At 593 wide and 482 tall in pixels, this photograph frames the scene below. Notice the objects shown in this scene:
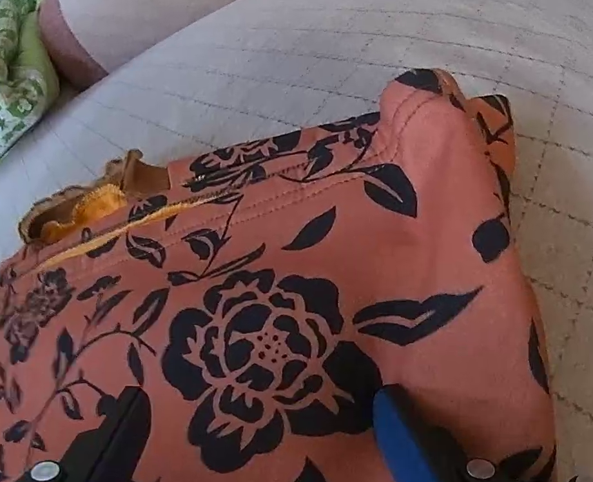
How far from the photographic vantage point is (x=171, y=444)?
11.9 cm

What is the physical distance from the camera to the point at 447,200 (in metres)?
0.130

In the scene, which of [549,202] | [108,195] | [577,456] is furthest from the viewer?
[108,195]

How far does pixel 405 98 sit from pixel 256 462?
150mm

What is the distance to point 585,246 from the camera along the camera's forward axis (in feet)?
0.444

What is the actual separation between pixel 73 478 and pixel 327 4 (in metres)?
0.423

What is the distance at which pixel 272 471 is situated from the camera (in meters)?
0.104

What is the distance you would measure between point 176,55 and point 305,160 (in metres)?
0.352

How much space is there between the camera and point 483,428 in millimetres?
90

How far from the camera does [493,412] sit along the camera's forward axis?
91 mm

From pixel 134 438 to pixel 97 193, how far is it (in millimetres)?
230

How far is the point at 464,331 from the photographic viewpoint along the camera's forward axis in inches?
4.20

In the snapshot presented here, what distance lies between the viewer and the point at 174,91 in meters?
0.378

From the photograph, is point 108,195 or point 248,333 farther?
point 108,195

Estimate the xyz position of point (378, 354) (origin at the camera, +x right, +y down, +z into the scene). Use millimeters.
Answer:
(26, 34, 118)

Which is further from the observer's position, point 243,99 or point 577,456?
point 243,99

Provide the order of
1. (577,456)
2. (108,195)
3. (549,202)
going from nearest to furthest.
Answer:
(577,456)
(549,202)
(108,195)

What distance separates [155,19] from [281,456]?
0.607 metres

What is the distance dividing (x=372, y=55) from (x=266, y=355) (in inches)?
9.30

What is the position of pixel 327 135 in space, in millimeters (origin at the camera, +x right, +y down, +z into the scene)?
(16, -53, 195)

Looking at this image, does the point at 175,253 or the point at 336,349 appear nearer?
the point at 336,349

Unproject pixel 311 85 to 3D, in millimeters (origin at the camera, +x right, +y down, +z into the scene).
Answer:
(12, -114, 278)

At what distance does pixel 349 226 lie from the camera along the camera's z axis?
152 mm
